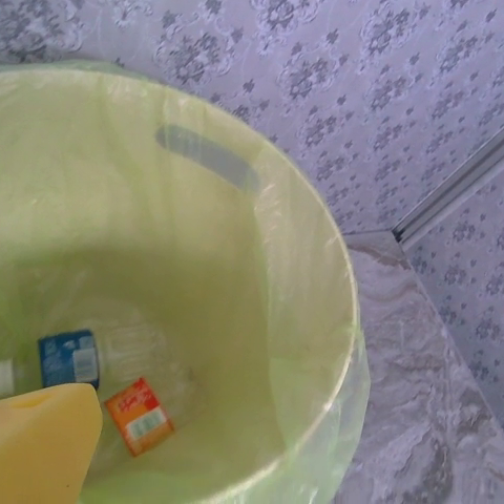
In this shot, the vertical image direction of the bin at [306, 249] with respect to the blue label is up.
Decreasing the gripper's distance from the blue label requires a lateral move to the left.
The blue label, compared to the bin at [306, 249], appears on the left side in the image.
